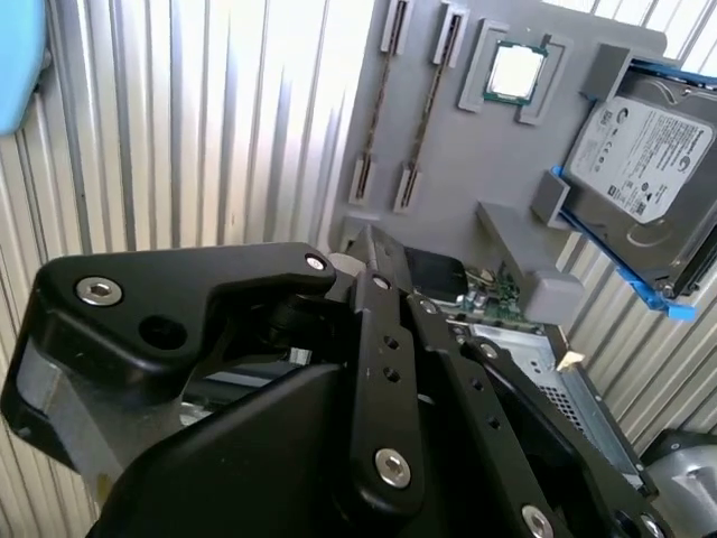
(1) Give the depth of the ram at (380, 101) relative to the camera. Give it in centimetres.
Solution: 31.4 cm
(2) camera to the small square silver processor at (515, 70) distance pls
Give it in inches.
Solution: 12.0 in
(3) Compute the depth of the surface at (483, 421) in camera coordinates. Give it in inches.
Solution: 3.1 in
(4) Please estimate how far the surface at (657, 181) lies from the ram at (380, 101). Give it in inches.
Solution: 7.1 in
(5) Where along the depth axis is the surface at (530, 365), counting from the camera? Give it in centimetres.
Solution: 41.8 cm
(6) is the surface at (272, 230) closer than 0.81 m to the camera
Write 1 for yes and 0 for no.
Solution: 1
